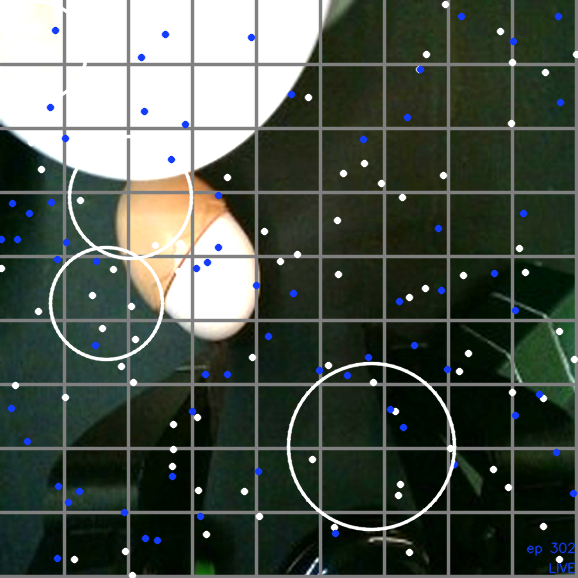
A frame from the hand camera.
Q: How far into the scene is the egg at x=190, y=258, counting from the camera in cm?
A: 13.1 cm
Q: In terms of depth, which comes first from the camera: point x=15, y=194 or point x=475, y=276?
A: point x=15, y=194
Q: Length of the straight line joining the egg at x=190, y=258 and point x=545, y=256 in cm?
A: 18.5 cm
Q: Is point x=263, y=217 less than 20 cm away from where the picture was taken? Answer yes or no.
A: yes
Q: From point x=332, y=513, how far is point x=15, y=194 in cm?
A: 19.7 cm
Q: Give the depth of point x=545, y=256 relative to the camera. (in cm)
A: 19.0 cm
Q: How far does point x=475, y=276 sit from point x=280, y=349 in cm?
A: 10.7 cm
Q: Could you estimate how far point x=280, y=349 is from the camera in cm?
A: 17.9 cm
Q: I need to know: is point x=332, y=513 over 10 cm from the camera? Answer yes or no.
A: yes
